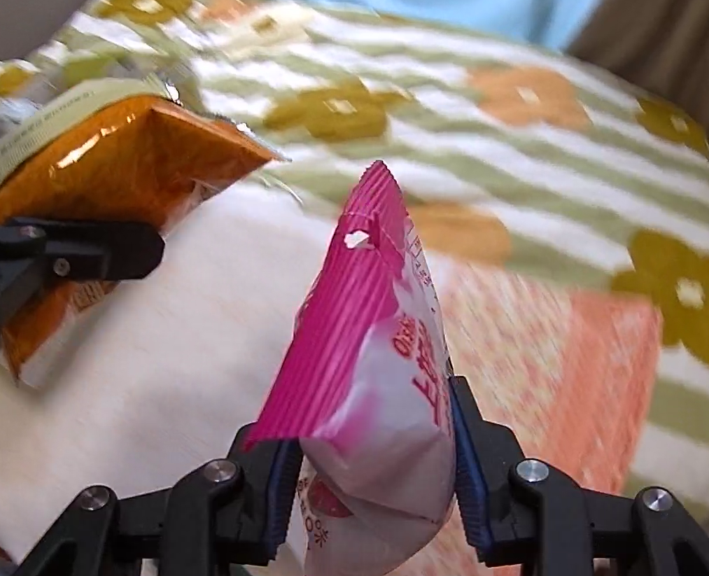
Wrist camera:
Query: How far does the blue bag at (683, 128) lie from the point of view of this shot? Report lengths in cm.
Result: I don't see the blue bag anywhere in the frame.
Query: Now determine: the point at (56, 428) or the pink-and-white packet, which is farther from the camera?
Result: the point at (56, 428)
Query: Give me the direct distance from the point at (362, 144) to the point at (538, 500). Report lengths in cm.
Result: 71.2 centimeters
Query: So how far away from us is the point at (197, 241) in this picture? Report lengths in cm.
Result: 37.2 centimeters
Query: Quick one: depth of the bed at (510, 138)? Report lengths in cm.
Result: 73.3 centimeters
